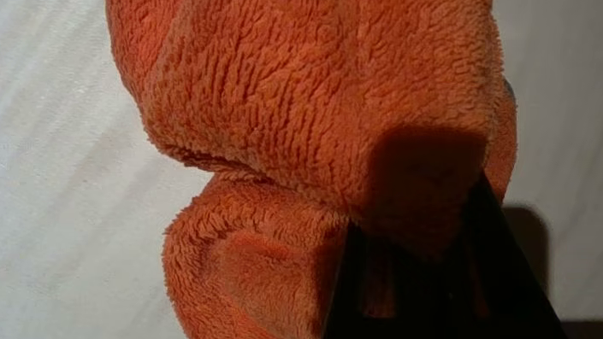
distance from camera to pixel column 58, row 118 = 233 mm
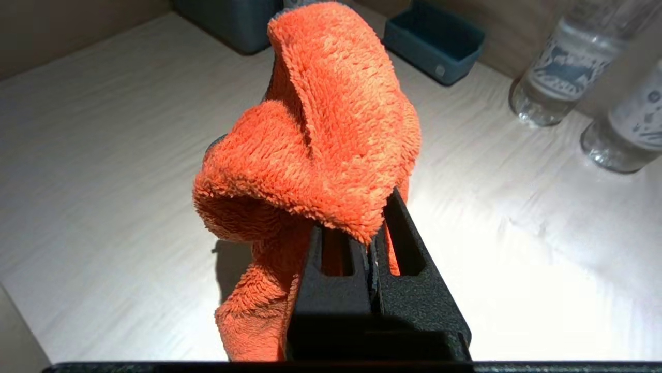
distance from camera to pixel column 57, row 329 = 220 mm
